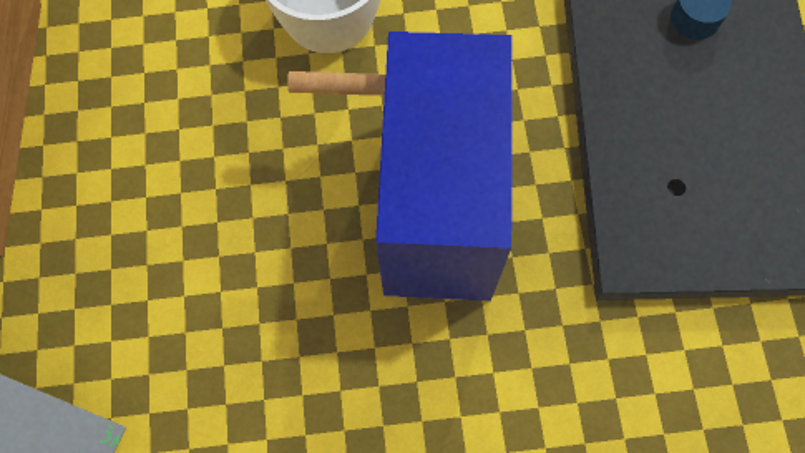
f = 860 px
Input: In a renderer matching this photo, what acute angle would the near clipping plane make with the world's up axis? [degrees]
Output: 73°
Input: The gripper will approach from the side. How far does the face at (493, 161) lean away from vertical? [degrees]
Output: 90°
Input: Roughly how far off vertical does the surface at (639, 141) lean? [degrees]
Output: 90°
